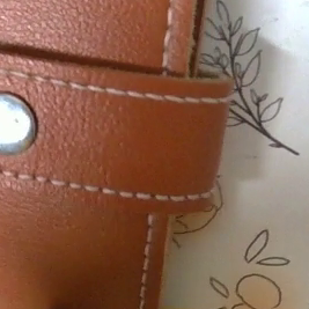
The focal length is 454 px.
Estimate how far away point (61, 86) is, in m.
0.070
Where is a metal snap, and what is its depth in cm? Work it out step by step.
Position in the image: (5, 125)
Edge pixels: (5, 94), (5, 154)
Apparent size = 154 - 94 = 60 px
Actual size ~ 1.0 cm
Distance from the camera = focal length * actual size / apparent size = 454 * 1.0 / 60 = 7.6 cm
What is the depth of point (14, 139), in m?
0.075
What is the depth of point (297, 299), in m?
0.088
